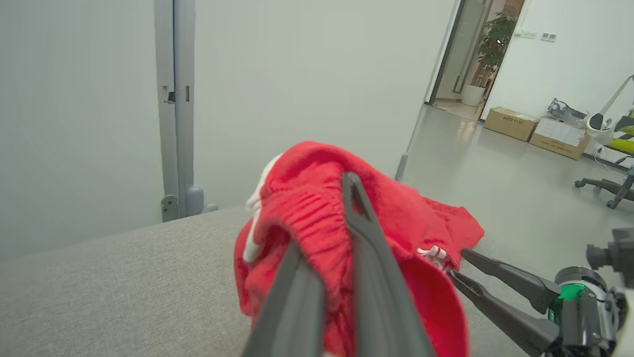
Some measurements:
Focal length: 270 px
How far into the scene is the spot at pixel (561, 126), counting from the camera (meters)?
approx. 3.711 meters

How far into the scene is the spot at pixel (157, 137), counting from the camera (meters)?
approx. 0.603 meters

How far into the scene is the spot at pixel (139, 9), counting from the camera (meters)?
approx. 0.481 meters

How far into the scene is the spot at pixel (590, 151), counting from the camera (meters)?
approx. 3.602 meters

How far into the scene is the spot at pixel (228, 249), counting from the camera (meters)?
approx. 0.362 meters

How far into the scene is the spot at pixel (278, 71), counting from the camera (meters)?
approx. 0.722 meters

